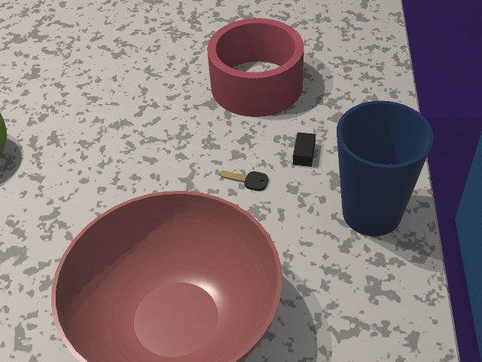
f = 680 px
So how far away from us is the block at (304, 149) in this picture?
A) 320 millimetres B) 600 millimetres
B
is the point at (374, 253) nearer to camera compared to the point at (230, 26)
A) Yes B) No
A
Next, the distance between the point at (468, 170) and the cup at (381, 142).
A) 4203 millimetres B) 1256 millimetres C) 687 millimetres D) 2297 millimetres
B
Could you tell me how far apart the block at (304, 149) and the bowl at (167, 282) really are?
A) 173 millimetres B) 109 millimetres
A
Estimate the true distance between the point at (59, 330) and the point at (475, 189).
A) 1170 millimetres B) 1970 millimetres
A
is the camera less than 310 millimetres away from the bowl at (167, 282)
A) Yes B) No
B
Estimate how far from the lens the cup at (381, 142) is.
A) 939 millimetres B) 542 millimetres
B
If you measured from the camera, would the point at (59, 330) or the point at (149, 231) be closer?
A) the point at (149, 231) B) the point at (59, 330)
B
